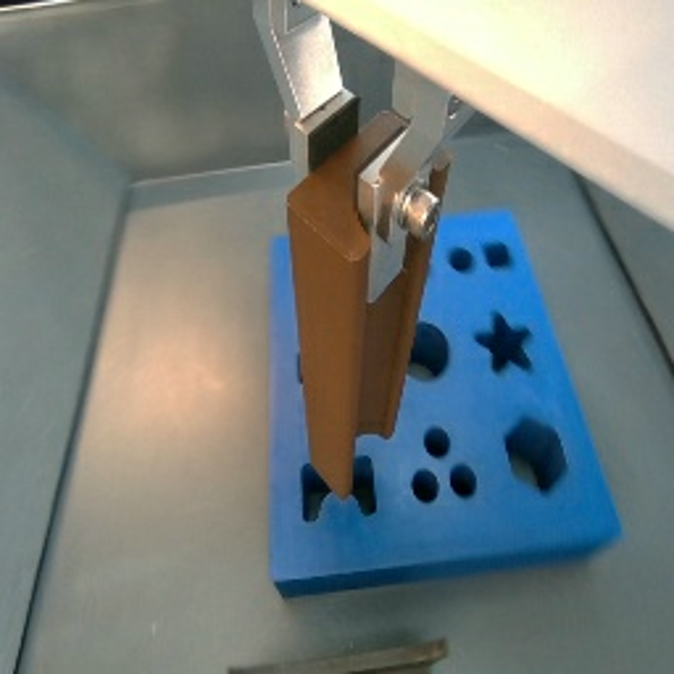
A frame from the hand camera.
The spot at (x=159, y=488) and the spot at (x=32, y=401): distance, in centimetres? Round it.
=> 12 cm
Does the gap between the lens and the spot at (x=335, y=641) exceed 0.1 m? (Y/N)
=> Y
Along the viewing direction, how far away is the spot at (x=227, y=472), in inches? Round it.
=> 13 in
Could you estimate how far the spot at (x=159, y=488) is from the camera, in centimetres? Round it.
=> 34 cm
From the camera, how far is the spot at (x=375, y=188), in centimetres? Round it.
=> 11 cm
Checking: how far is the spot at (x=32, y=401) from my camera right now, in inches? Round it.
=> 14 in
